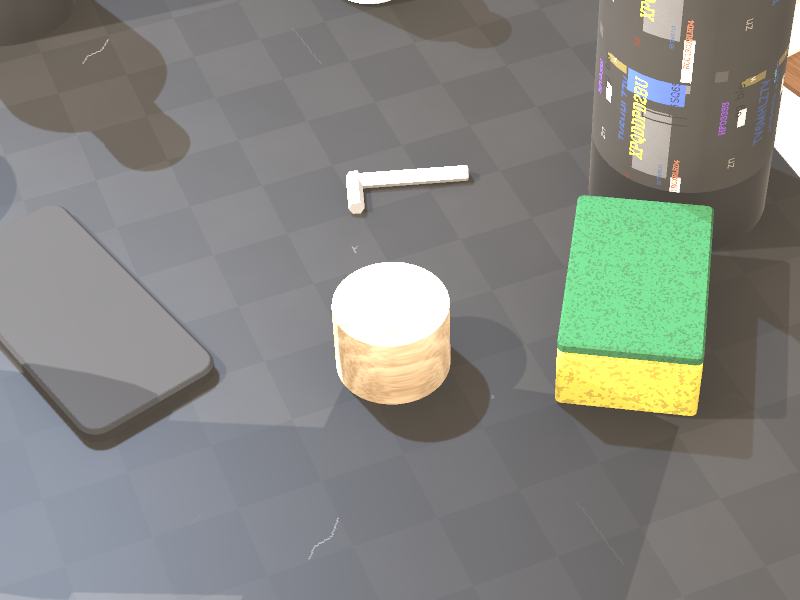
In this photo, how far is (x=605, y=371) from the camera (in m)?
0.80

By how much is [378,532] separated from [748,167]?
0.25 metres

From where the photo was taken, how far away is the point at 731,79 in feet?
2.68

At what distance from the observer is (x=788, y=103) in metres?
2.40

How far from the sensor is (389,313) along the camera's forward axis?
0.81m

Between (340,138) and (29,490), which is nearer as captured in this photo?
(29,490)

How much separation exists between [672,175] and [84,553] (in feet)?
1.04

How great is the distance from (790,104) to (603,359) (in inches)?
65.92

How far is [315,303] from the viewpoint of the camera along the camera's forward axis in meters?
0.88

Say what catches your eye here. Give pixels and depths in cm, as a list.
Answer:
- sponge (635, 306): 81.1 cm
- cylinder (391, 332): 80.7 cm

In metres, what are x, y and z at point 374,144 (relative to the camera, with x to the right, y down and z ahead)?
(-0.013, -0.081, 0.954)

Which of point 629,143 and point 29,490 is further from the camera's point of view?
point 629,143

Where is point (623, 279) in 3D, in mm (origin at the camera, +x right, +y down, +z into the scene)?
(100, -9, 823)

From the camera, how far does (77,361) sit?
84.2 cm

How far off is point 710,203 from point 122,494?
0.30m

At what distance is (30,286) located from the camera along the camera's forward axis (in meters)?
0.88

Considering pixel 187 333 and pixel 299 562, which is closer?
pixel 299 562

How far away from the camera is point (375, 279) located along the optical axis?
83.0cm
